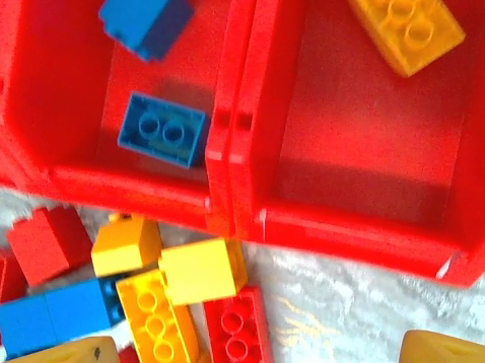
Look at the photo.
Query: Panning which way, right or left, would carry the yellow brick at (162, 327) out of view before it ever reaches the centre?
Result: Right
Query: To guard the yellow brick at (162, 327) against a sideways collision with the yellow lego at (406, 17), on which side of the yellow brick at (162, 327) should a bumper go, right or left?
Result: Right
